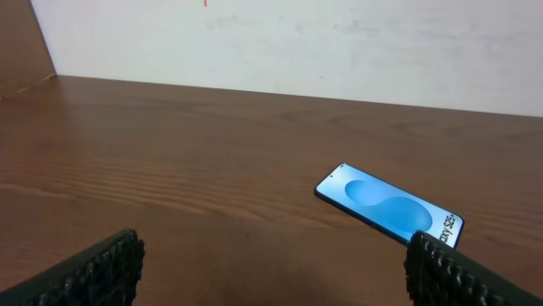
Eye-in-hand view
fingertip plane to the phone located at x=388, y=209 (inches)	7.7
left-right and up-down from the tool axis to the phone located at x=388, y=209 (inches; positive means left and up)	(-5.0, -5.6)
